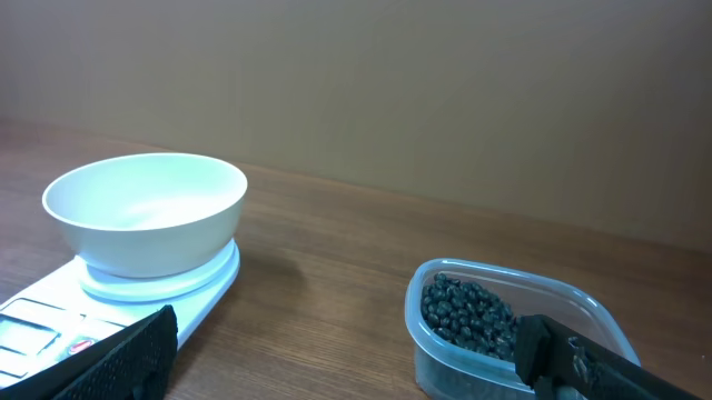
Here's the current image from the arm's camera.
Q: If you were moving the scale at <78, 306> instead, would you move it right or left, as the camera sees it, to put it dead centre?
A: right
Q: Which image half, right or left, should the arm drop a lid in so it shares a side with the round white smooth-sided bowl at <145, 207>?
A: left
